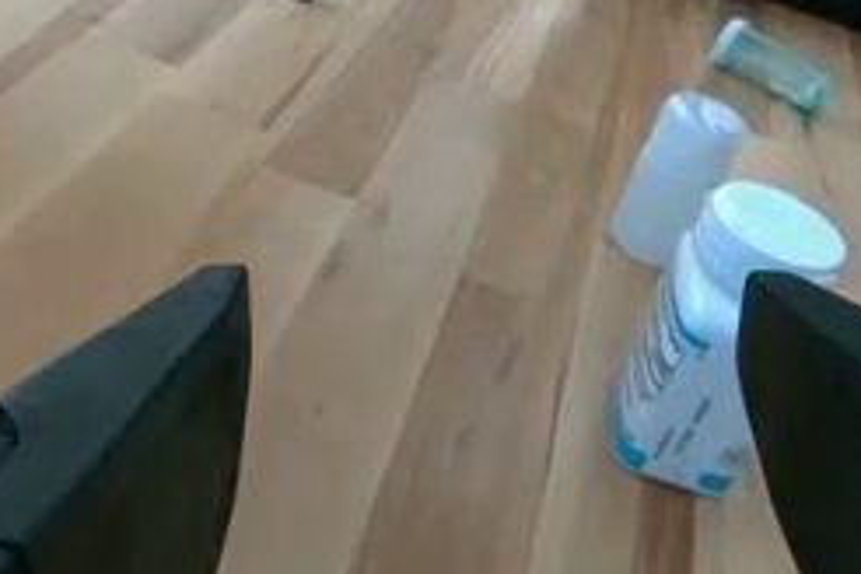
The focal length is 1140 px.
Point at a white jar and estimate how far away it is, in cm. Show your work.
Position in the image: (761, 229)
Opposite edges: (649, 474), (790, 196)
Span in pixels = √((790 − 649)² + (474 − 196)²) = 312 px
True span ≈ 9.0 cm
Depth = focal length × true span / span in pixels = 1140 × 9.0 / 312 = 32.9 cm
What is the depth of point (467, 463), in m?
0.321
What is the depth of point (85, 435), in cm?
7.1
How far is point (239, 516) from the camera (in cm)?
28.6
